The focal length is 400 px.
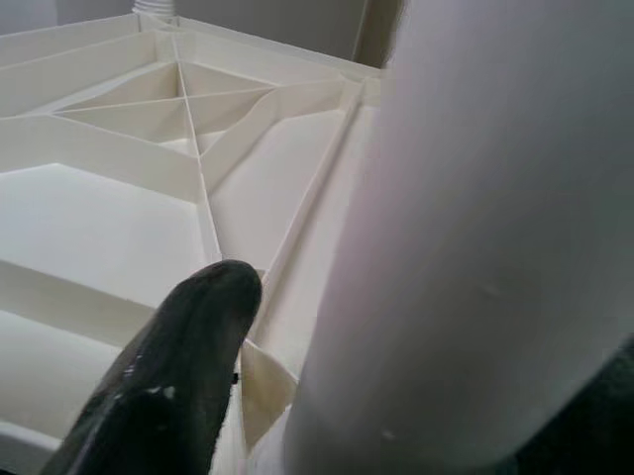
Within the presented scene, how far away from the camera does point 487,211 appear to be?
0.053 meters

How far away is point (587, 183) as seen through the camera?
0.050m

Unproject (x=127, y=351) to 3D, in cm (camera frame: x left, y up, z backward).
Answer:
(3.1, -1.9, -6.4)

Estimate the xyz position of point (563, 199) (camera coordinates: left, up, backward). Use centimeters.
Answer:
(-3.2, 0.5, -5.1)

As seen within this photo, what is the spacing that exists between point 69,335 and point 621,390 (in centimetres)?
14.8

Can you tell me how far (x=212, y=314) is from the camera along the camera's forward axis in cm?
7.4

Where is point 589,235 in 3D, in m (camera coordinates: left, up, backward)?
(-0.037, 0.000, -0.052)

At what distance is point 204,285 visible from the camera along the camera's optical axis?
8.0 cm

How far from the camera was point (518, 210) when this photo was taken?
52 millimetres

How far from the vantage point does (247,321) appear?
85 millimetres

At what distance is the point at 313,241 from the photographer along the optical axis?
20.2cm

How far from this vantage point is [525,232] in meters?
0.053

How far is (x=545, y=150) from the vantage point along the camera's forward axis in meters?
0.049
